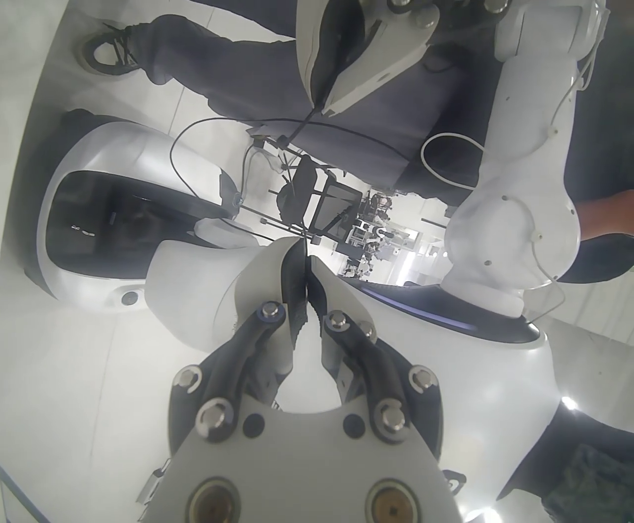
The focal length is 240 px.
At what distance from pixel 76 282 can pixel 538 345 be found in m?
0.972

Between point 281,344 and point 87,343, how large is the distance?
142.6 cm

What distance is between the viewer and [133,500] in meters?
1.712

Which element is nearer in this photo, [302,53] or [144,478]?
[302,53]

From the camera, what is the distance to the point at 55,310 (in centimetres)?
86.6

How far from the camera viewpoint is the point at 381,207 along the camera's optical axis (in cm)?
429.5

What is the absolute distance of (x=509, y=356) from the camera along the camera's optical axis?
0.720 feet

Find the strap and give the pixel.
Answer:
(298, 130)

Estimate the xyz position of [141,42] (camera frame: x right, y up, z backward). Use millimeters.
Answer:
(-435, 572, -564)

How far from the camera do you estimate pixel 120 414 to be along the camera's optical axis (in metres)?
1.349

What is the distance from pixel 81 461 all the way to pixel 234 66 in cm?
204.4

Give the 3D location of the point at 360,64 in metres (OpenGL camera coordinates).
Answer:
(0.020, 0.077, -0.089)

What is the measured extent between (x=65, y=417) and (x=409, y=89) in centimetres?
183.0

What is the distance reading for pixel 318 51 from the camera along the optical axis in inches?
3.23

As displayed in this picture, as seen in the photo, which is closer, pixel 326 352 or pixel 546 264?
pixel 326 352

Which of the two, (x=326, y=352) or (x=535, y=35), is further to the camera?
(x=535, y=35)

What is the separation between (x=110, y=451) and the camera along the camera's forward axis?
4.481 ft

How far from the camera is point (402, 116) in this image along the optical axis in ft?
1.332
